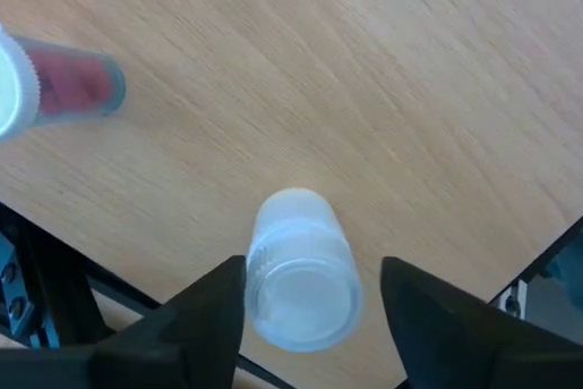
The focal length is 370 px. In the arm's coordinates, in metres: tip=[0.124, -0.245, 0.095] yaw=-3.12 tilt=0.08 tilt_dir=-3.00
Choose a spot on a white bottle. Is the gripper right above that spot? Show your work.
White bottle: pixel (302, 272)
Where the gripper would land: (315, 271)
Gap right in the picture ~ -0.006 m
Gap up in the picture ~ 0.008 m
Picture right, in the arm's axes = (cos(yaw), sin(yaw)) = (cos(-3.12), sin(-3.12)) = (-1.000, -0.022)
Picture up, in the arm's axes = (-sin(yaw), cos(yaw)) = (0.022, -1.000)
Move = gap right * picture right + gap up * picture up = -0.006 * (-1.000, -0.022) + 0.008 * (0.022, -1.000) = (0.006, -0.008) m
Target = tip + move = (0.124, -0.245) + (0.006, -0.008) = (0.130, -0.253) m
Length of the move = sqrt(0.006**2 + (-0.008)**2) = 0.010 m
Lined up (within 0.02 m)? 0.010 < 0.02, so yes
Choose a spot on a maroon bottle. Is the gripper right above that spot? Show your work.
Maroon bottle: pixel (14, 84)
Where the gripper would land: (315, 271)
Gap right in the picture ~ -0.069 m
Gap up in the picture ~ 0.054 m
Picture right, in the arm's axes = (cos(yaw), sin(yaw)) = (cos(-3.12), sin(-3.12)) = (-1.000, -0.022)
Picture up, in the arm's axes = (-sin(yaw), cos(yaw)) = (0.022, -1.000)
Move = gap right * picture right + gap up * picture up = -0.069 * (-1.000, -0.022) + 0.054 * (0.022, -1.000) = (0.070, -0.052) m
Target = tip + move = (0.124, -0.245) + (0.070, -0.052) = (0.194, -0.297) m
Length of the move = sqrt(0.070**2 + (-0.052)**2) = 0.087 m
Lined up (within 0.02 m)? 0.087 >= 0.02, so no
